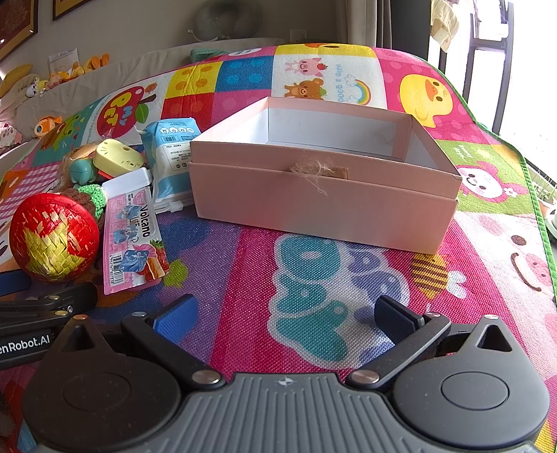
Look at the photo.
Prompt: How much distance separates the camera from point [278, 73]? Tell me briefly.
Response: Estimated at 419 millimetres.

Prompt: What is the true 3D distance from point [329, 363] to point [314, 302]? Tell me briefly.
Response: Around 41 millimetres, point to point.

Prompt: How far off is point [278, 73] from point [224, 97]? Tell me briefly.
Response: Around 104 millimetres, point to point.

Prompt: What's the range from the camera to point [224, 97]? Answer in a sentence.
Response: It's about 418 millimetres away.

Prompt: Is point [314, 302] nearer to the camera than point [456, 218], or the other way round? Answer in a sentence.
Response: Point [314, 302] is the nearer one.

